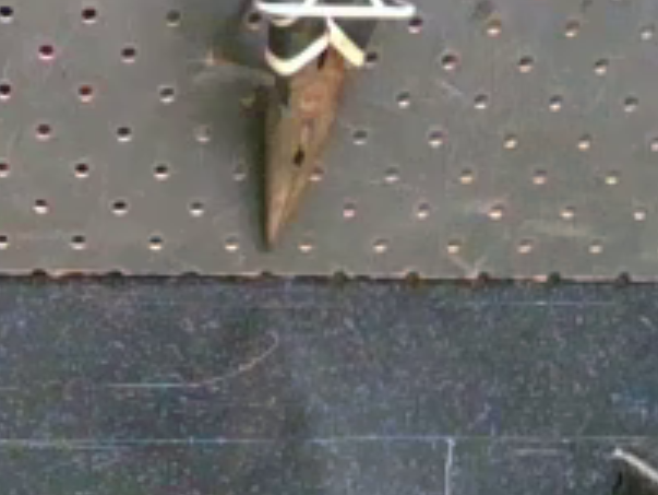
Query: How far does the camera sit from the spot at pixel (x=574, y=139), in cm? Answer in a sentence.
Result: From where the picture was taken, the spot at pixel (x=574, y=139) is about 38.4 centimeters away.
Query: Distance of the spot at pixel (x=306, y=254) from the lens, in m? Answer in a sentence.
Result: From the viewpoint of this photo, the spot at pixel (x=306, y=254) is 0.376 meters away.
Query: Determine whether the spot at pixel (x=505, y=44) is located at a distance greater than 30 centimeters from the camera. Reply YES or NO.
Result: YES
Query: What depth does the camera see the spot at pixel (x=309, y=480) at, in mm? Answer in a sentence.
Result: Looking through the camera, the spot at pixel (x=309, y=480) is about 307 millimeters away.
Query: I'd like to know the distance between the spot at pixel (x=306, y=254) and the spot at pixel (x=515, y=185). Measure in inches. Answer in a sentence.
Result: The distance of the spot at pixel (x=306, y=254) from the spot at pixel (x=515, y=185) is about 2.9 inches.
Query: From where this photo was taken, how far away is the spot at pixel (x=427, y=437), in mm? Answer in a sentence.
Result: Looking through the camera, the spot at pixel (x=427, y=437) is about 330 millimeters away.
